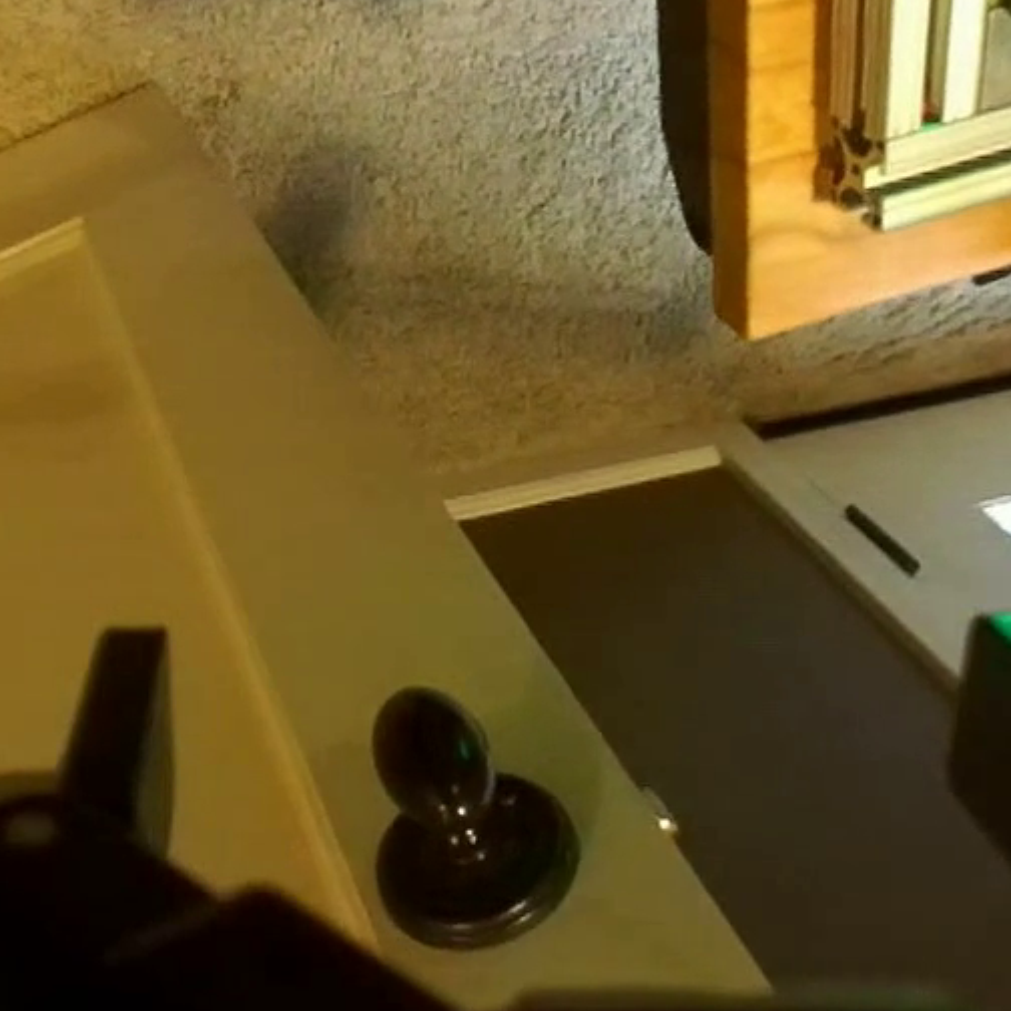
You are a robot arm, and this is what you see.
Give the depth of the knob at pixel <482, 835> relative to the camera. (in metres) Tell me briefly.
Estimated at 0.537m.
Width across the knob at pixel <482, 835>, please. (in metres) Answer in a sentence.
That'd be about 0.062m.
